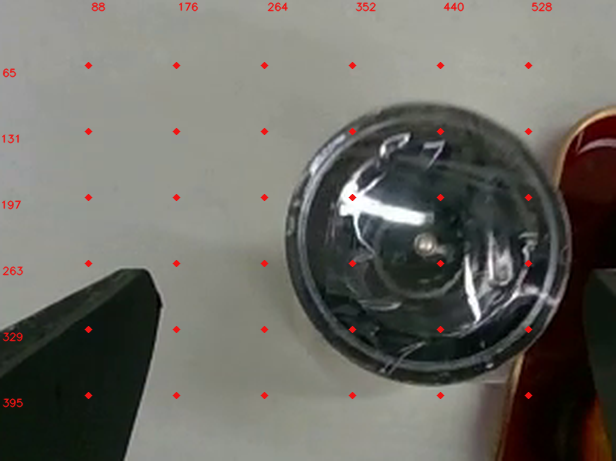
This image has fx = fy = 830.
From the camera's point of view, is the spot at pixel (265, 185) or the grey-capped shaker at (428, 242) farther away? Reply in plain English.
The spot at pixel (265, 185) is farther.

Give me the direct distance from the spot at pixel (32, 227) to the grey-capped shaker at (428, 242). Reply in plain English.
It's about 18.2 cm.

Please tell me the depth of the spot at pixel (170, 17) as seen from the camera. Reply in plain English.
Roughly 32.5 cm from the viewpoint.

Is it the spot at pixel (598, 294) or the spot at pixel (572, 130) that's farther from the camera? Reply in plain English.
The spot at pixel (572, 130) is further away.

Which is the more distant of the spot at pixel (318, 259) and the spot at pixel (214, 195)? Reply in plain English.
The spot at pixel (214, 195) is deeper.

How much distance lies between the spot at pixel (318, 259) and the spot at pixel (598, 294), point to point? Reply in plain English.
Estimated: 6.1 cm.

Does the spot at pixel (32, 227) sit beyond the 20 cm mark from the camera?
yes

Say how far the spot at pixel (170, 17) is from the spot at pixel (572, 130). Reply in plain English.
approx 16.0 cm

